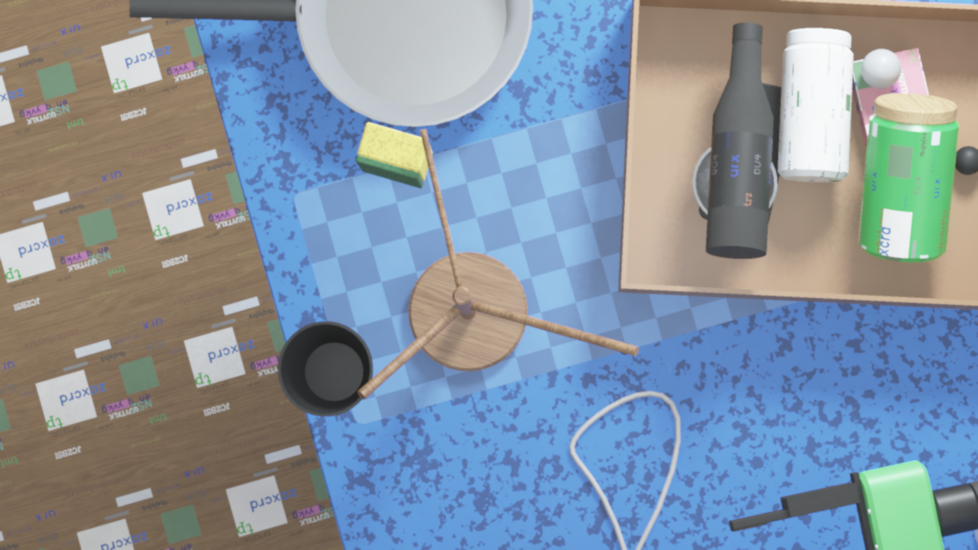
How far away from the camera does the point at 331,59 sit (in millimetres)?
2580

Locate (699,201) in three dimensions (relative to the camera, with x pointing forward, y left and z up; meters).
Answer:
(2.551, -0.213, 0.075)

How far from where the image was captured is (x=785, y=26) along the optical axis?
258.7 centimetres

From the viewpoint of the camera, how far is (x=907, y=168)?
8.083 feet

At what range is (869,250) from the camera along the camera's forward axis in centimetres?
250.7

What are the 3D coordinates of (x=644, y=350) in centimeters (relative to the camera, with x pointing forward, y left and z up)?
(257.1, -15.8, -7.7)

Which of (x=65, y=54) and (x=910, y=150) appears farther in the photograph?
(x=65, y=54)

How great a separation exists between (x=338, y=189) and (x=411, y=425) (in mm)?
252

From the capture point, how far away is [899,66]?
8.281 feet

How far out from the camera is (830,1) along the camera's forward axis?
2.516 meters

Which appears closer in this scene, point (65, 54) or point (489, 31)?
point (489, 31)

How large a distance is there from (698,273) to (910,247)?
0.724 feet

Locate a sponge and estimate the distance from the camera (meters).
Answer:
[392, 155], 2.263 meters

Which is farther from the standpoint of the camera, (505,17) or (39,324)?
(39,324)

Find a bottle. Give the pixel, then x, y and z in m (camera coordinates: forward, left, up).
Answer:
(741, 155), at (2.465, -0.247, 0.117)

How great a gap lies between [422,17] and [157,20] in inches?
38.59

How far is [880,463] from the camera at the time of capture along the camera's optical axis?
2561mm

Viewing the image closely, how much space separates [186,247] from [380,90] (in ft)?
3.092

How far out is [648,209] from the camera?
2577 millimetres
